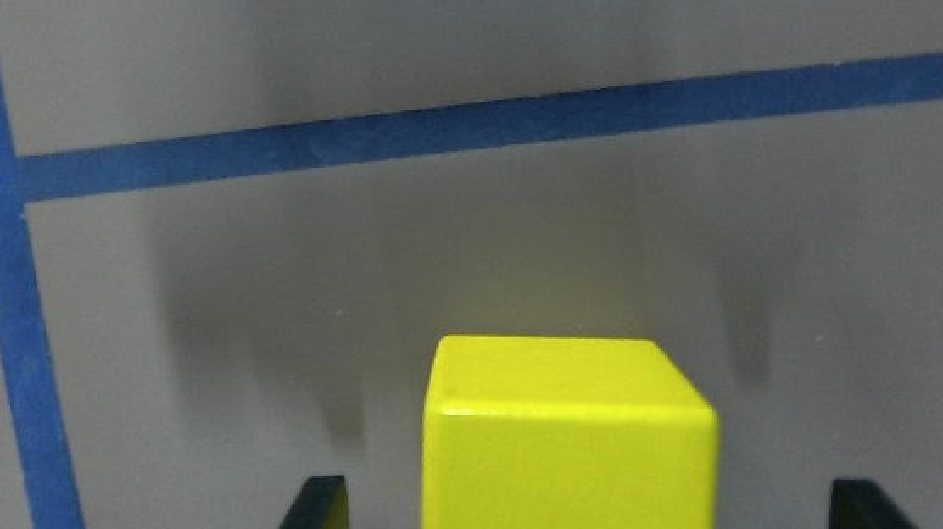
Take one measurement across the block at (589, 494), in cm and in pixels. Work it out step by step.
Actual size: about 5.0 cm
Edge pixels: (422, 492), (712, 496)
Size in pixels = sqrt((712 - 422)^2 + (496 - 492)^2) = 290 px
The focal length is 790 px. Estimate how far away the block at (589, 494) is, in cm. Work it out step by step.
Depth = focal length * actual size / size in pixels = 790 * 5.0 / 290 = 13.6 cm
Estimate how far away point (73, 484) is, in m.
0.185
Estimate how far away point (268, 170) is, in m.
0.177
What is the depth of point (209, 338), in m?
0.182
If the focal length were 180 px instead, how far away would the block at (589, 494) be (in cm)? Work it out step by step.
Depth = focal length * actual size / size in pixels = 180 * 5.0 / 290 = 3.1 cm
